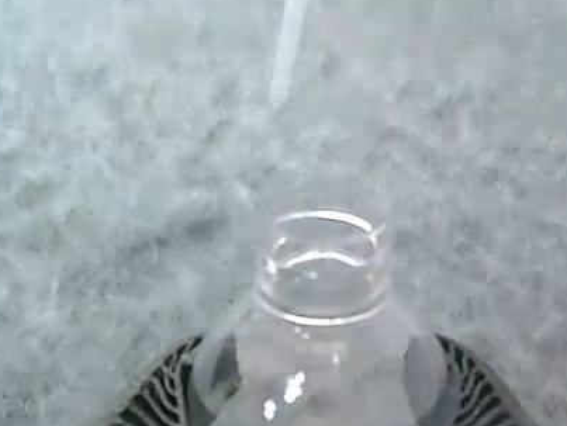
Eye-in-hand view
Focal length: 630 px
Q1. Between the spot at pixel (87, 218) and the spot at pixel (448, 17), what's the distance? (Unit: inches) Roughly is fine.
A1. approx 8 in

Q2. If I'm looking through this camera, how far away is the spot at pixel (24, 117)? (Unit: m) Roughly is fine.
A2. 0.25 m or so.

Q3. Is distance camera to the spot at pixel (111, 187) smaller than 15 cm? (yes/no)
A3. no

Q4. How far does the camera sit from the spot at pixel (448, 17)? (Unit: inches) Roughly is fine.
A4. I'd estimate 13 in.

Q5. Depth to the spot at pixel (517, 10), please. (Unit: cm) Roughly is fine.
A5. Somewhere near 33 cm.

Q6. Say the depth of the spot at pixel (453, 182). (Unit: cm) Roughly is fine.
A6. About 26 cm.

